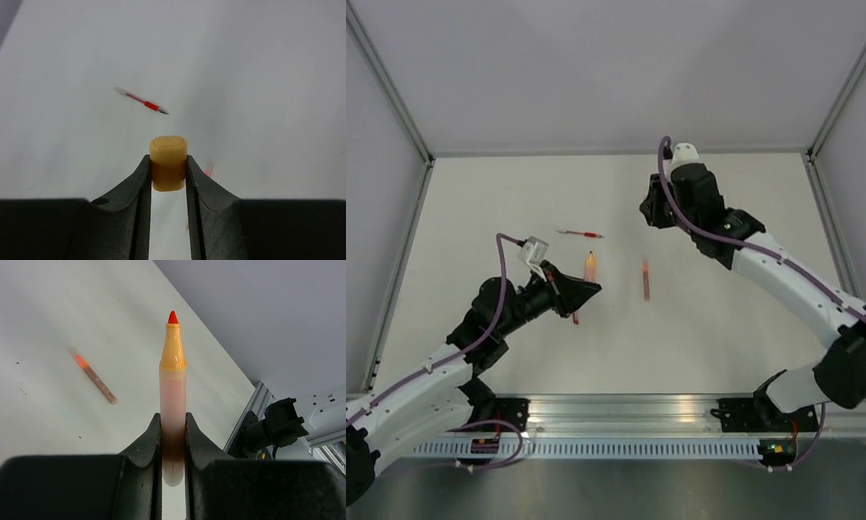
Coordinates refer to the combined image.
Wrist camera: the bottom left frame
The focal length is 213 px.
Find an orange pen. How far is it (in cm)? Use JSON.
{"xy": [173, 368], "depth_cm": 10.4}
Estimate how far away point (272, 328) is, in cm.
69.1
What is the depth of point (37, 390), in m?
0.297
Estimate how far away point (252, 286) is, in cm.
66.8
